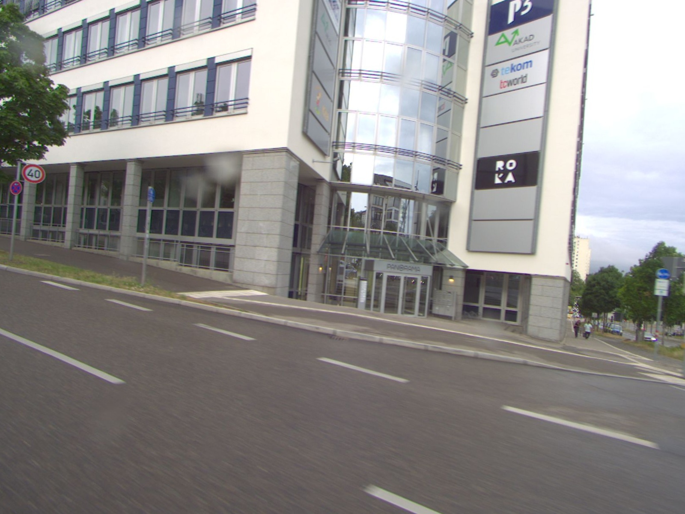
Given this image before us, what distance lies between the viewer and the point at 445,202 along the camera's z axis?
2397cm

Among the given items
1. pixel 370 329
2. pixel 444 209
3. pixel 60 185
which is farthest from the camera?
pixel 60 185

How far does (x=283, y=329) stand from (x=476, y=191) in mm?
15931

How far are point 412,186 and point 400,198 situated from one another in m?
1.24

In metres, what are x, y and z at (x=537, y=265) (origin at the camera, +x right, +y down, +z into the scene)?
(9.26, 0.39, 19.75)

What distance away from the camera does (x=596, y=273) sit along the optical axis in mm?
62701

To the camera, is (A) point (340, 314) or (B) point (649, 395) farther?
(A) point (340, 314)

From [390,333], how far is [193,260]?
43.6 ft

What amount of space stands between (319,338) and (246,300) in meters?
5.05

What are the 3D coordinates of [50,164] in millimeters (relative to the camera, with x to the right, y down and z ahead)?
(-16275, -4972, 24203)

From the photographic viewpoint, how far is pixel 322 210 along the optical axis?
67.8 ft

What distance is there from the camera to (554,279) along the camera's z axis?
19147 millimetres

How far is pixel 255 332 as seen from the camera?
864 centimetres

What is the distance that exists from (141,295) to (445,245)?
16.8m

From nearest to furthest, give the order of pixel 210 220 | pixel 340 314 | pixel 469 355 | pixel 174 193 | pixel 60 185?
pixel 469 355, pixel 340 314, pixel 210 220, pixel 174 193, pixel 60 185

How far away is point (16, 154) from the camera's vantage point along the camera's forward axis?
15.8m

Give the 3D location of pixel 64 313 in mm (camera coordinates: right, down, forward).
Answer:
(-5000, 981, 7729)

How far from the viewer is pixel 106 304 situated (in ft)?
30.8

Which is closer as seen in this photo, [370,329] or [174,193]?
[370,329]

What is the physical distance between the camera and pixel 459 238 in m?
22.9

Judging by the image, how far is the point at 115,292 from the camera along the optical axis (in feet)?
36.9

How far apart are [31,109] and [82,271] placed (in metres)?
6.33

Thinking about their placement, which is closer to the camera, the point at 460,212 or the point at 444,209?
the point at 460,212
